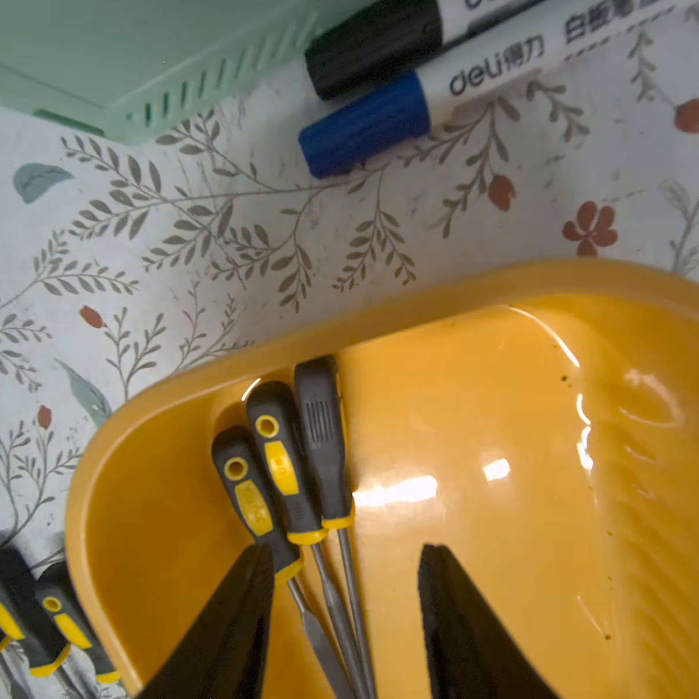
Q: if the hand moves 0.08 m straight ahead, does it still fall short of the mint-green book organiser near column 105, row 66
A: No.
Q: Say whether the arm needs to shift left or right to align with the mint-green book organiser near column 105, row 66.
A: Easy: left.
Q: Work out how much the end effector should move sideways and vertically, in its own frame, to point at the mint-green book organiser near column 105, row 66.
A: Move 0.059 m to the left and 0.101 m up.
